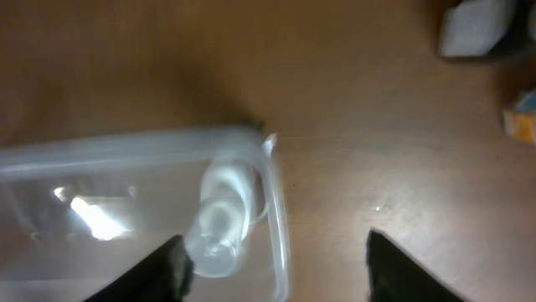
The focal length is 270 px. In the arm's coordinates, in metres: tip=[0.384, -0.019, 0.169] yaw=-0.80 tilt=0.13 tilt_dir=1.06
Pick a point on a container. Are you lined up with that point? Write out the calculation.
Container: pixel (101, 194)
Spot straight below the gripper: (273, 131)
Error right in the picture ≈ -0.188 m
Error up in the picture ≈ -0.075 m
Picture right, in the arm's axes = (cos(yaw), sin(yaw)) = (cos(-0.80), sin(-0.80)) = (0.697, -0.717)
Picture up, in the arm's axes = (-sin(yaw), cos(yaw)) = (0.717, 0.697)
Move = error right × picture right + error up × picture up = -0.188 × (0.697, -0.717) + (-0.075) × (0.717, 0.697) = (-0.185, 0.083) m
Goal = tip + move = (0.384, -0.019) + (-0.185, 0.083) = (0.199, 0.064) m
Length of the move = √((-0.185)² + 0.083²) = 0.203 m
Lined up (within 0.02 m)? 0.203 ≥ 0.02, so no
